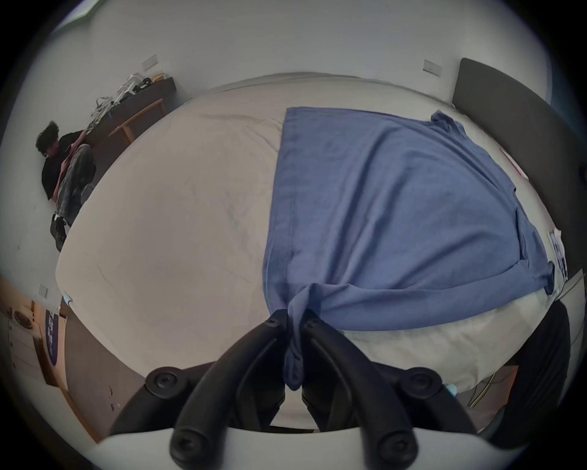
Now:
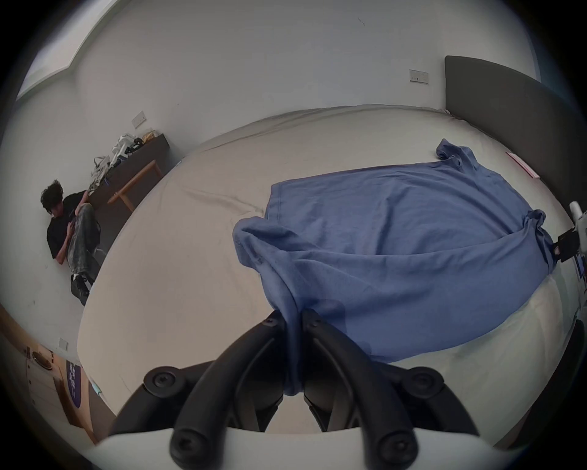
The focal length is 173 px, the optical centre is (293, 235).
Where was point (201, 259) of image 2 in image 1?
[216, 146]
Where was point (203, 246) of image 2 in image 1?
[219, 139]
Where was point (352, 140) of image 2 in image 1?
[358, 96]
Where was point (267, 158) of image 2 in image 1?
[280, 96]
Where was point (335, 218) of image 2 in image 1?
[340, 127]
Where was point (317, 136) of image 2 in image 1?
[327, 89]
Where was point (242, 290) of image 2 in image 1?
[258, 158]
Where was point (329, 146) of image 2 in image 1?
[337, 95]
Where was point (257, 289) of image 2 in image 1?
[272, 156]
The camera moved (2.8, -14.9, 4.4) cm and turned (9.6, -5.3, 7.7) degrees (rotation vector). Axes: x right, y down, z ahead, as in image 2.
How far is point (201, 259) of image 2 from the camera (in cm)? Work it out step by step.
Match in image 1: (216, 146)
Lens distortion: too large to triangulate
Depth ≈ 29.2 cm
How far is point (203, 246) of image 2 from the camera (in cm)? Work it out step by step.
Match in image 1: (219, 139)
Lens distortion: too large to triangulate
Depth ≈ 31.2 cm
